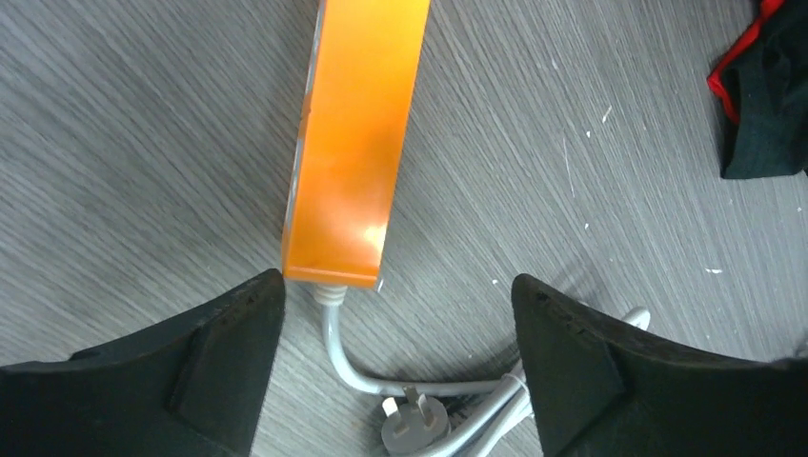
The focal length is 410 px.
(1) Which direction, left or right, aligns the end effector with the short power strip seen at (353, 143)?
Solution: left
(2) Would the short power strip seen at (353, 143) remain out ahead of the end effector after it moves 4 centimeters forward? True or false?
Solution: False
